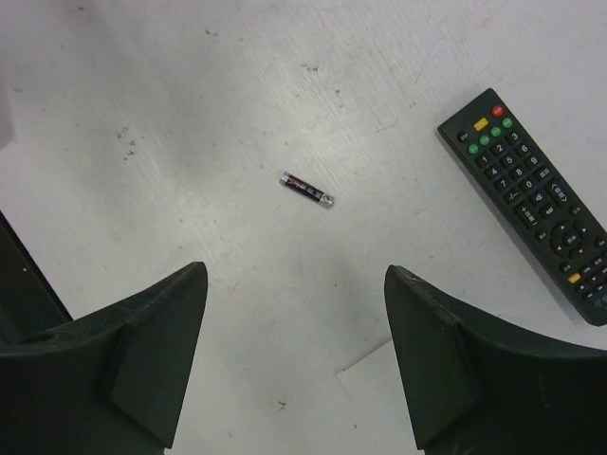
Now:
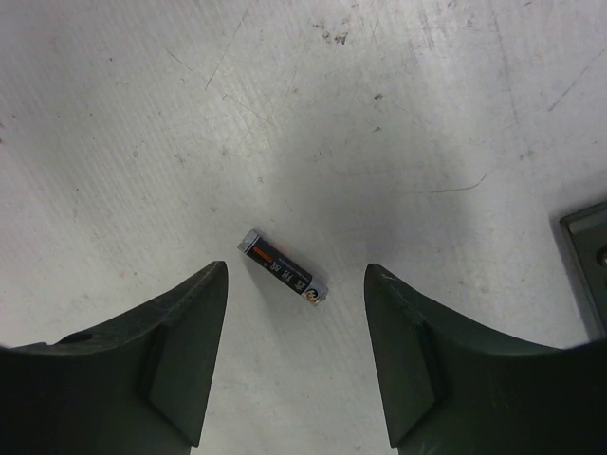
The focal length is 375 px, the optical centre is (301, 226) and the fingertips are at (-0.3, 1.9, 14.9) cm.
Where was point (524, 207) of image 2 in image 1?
[420, 130]
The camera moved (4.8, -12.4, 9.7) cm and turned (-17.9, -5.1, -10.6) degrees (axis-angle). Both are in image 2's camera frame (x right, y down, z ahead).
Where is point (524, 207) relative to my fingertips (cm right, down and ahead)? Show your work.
In image 1: (420, 130)
Lens distortion: small
With the camera's turn undone = (420, 130) rotated by (17.9, 5.1, 10.6) degrees = (508, 16)
Shift in y = 16 − 207 = -191 px
Pixels from centre = 16 − 226 = -210 px
Depth = (focal length × move down − pixels from centre × move ahead) ÷ shift = (375 × (-12.4) − (-210) × 9.7) ÷ (-191) = (-4650 − (-2037)) ÷ (-191) = -2613 ÷ (-191) = 13.7 cm
Right of the camera = (x − centre x) × depth ÷ focal length = (524 − 301) × 13.7 ÷ 375 = 8.1 cm
Down from the camera = (y − centre y) × depth ÷ focal length = (207 − 226) × 13.7 ÷ 375 = -0.7 cm
Offset = (right, down, depth) − fingertips = (8.1, -0.7, 13.7) − (-0.3, 1.9, 14.9) = (8.4, -2.6, -1.2) cm
Is that point where the fingertips would close? no
